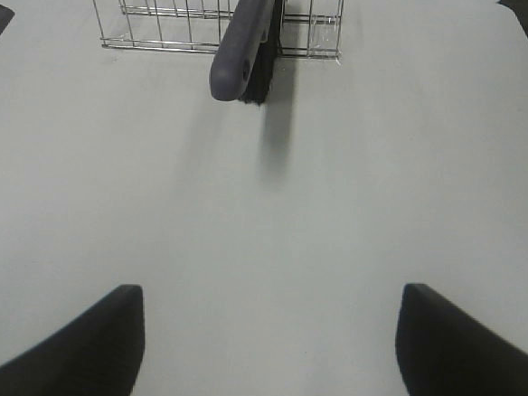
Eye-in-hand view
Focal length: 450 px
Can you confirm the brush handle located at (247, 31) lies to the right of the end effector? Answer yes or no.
No.
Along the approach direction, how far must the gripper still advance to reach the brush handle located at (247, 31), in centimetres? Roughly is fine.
30
